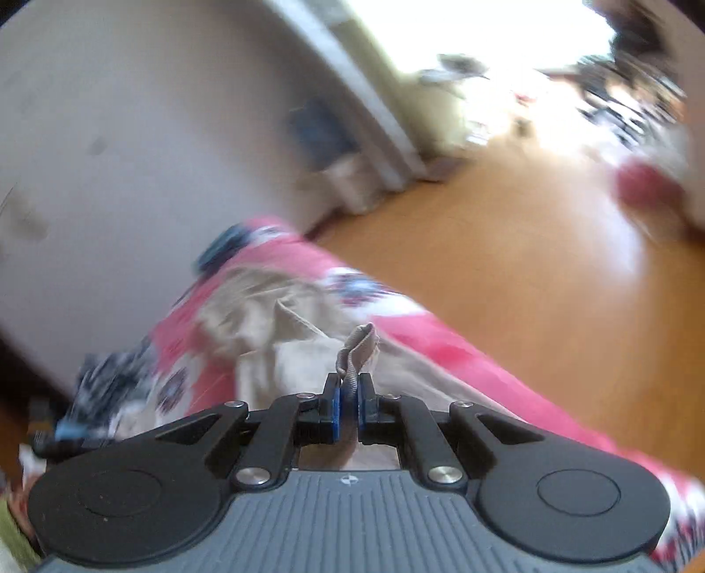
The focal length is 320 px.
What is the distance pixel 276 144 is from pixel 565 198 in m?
1.606

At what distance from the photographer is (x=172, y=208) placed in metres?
1.671

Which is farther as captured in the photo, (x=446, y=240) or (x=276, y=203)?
(x=276, y=203)

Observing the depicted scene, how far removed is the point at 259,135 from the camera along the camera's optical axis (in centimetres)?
174.0

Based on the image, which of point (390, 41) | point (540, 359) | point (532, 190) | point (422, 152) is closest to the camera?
point (540, 359)

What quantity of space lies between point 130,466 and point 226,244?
1.124m

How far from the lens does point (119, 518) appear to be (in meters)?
0.036

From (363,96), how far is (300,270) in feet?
4.358

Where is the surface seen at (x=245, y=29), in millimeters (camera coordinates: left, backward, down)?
(640, -1411, -1667)

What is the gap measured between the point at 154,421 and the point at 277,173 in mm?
1639

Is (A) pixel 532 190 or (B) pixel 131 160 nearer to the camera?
(A) pixel 532 190

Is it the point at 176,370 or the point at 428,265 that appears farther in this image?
the point at 428,265

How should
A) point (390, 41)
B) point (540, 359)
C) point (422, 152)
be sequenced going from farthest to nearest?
1. point (422, 152)
2. point (390, 41)
3. point (540, 359)

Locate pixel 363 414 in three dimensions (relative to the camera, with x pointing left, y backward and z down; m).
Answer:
(-0.004, -0.094, 0.034)

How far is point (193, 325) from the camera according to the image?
89.7 centimetres

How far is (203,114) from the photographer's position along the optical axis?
60.87 inches

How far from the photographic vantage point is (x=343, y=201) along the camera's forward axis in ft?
6.677

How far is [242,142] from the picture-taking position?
1714 mm

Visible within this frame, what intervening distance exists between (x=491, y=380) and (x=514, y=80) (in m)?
2.510

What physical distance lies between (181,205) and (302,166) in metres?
0.788

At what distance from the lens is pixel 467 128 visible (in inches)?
72.77

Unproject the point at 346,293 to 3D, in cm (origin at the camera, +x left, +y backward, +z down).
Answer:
(0.5, -53.7, -1.3)

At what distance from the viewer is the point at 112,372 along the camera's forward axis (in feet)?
2.256
